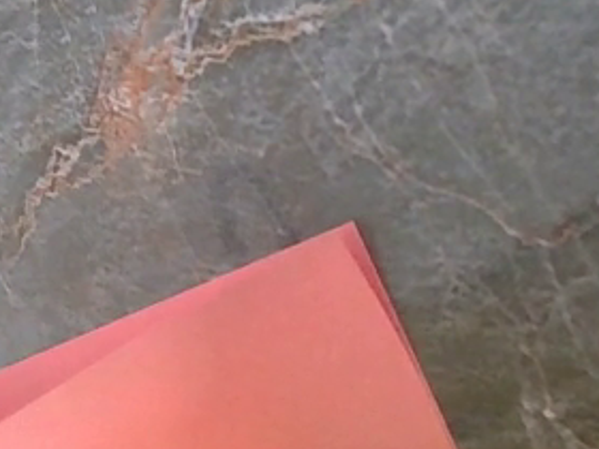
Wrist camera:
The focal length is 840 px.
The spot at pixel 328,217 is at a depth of 8.0 centimeters.
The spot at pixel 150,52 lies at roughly 8.7 centimeters from the camera.
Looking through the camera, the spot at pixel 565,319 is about 6.9 centimeters away.
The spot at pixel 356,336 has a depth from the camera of 8.1 centimeters.
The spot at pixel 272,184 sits 8.3 centimeters from the camera.
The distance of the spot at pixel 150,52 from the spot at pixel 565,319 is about 4.9 centimeters.
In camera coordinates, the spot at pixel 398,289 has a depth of 7.7 centimeters.
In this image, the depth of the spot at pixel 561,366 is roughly 7.0 centimeters.
